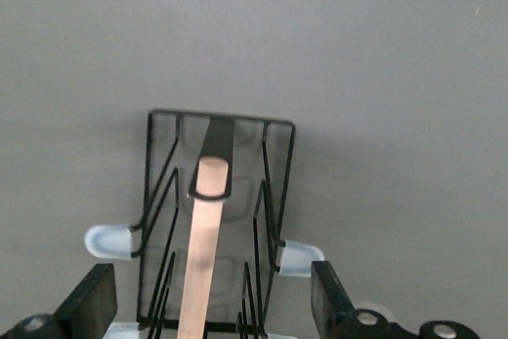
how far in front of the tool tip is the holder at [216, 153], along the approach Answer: 1.3 in along the approach axis.
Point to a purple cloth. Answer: No purple cloth in view, so I can't say.
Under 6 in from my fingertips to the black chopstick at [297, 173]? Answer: No black chopstick in view, so I can't say.
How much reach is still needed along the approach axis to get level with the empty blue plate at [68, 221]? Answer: I don't see the empty blue plate anywhere in the frame.
